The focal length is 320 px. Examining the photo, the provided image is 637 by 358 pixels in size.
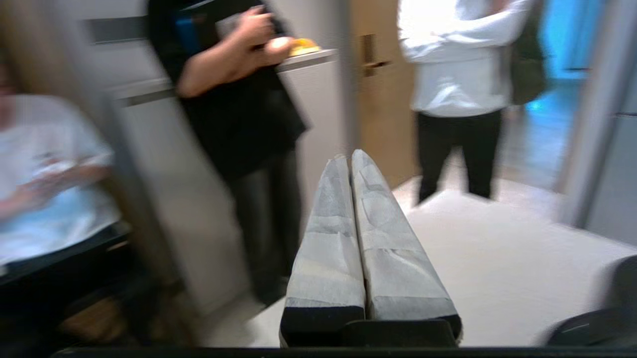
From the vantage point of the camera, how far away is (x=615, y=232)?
1551mm

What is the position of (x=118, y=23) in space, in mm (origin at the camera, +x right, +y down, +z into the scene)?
(-731, -580, 1190)

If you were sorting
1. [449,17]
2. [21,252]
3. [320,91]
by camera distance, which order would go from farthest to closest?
1. [320,91]
2. [449,17]
3. [21,252]

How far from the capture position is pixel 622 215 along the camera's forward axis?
4.975 ft

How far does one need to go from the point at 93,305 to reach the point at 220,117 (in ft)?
2.44

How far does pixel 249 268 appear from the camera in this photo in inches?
53.69

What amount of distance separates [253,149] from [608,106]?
1584 mm

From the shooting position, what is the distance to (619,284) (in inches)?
10.25

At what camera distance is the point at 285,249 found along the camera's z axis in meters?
1.52

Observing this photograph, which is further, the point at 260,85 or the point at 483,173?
the point at 483,173

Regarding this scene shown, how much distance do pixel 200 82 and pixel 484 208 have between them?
846 millimetres

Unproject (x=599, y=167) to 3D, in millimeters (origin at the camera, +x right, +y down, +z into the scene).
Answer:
(1367, -64, 1554)

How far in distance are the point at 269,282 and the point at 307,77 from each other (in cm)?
104.4

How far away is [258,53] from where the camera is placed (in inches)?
37.88

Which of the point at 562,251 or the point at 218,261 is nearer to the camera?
the point at 562,251

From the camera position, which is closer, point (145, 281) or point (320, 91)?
point (145, 281)

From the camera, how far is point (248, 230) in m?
1.28

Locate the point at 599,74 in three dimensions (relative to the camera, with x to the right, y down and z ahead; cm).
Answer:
(126.6, -47.4, 144.3)

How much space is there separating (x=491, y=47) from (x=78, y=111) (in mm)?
1557

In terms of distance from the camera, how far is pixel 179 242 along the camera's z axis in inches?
58.19

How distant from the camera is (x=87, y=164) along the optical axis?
41.64 inches

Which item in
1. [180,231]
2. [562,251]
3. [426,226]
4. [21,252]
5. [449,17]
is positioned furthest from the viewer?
[180,231]

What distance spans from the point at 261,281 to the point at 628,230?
5.645 ft
